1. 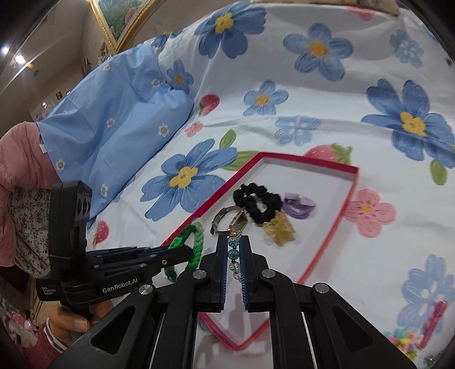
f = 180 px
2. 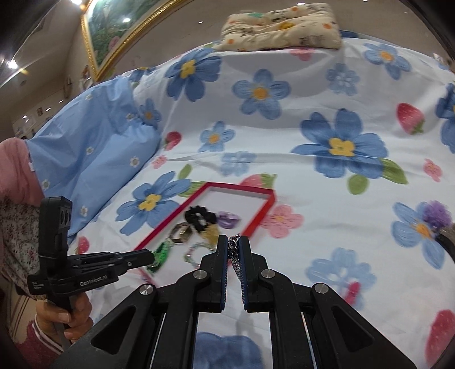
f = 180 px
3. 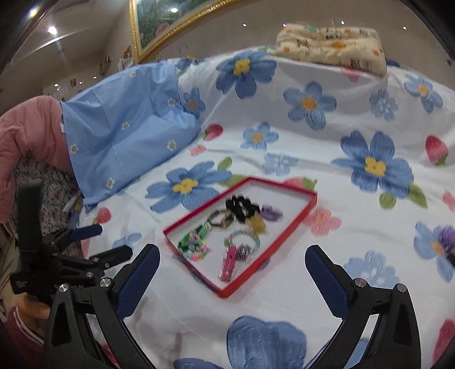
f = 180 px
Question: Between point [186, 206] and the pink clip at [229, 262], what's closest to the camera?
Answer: The pink clip at [229, 262], it seems.

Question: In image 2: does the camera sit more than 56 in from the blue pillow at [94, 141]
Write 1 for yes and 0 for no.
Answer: 0

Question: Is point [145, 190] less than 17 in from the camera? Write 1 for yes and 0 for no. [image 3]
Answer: 0

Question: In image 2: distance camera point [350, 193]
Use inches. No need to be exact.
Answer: It's 12 in away.

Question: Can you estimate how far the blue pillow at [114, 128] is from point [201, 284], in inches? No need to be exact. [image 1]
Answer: Around 32 in, point to point.

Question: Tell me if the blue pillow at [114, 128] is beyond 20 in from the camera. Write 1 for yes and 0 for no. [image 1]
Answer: 1

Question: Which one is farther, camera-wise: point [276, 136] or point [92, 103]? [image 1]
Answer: Point [92, 103] is the more distant one.

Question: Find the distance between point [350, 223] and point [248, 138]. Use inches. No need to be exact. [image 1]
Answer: About 13 in, straight-line.

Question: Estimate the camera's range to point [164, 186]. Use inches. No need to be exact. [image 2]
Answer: Depth: 22 in.

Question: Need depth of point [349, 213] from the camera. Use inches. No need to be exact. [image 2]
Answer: Depth: 11 in.

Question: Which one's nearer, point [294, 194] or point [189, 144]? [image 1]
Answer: Pretty sure it's point [294, 194].

